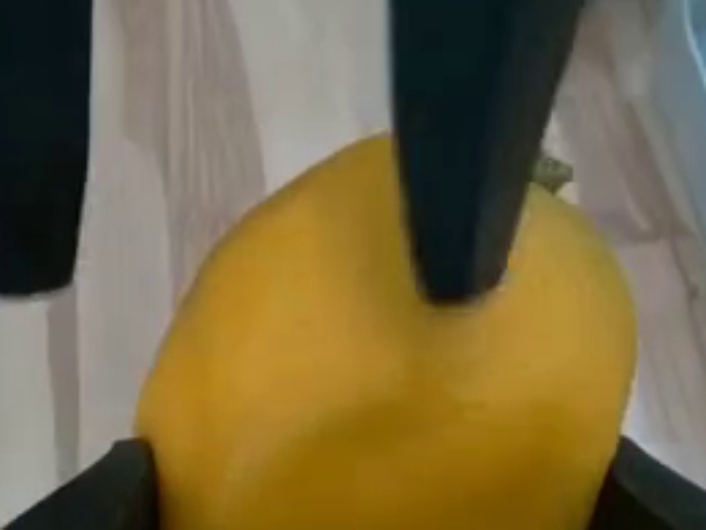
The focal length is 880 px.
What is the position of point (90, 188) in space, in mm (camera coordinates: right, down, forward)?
(-124, -35, 409)

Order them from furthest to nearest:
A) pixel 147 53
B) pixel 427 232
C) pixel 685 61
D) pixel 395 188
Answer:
pixel 147 53, pixel 685 61, pixel 395 188, pixel 427 232

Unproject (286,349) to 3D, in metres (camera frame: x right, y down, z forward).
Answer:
(-0.007, 0.009, 0.088)

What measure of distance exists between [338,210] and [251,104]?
33.7cm

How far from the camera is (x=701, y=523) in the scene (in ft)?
0.266

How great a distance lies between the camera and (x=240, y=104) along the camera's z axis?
0.422 metres

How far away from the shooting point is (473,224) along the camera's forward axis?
74mm

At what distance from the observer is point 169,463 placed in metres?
0.093

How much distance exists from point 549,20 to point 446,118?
0.036 feet

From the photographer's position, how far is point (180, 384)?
9.5 centimetres

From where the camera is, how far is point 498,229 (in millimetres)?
77

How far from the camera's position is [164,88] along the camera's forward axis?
43.0 cm

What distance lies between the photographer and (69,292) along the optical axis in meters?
0.387

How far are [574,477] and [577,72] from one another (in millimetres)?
347

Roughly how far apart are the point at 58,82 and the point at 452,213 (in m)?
0.059

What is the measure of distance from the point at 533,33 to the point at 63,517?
0.189ft

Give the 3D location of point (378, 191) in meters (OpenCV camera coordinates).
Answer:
(0.003, -0.008, 0.096)

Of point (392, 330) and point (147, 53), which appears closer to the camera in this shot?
point (392, 330)

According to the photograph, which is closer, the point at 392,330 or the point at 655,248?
the point at 392,330

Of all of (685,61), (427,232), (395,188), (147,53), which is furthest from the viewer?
(147,53)

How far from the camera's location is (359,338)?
8.6 cm

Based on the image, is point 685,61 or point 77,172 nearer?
point 77,172
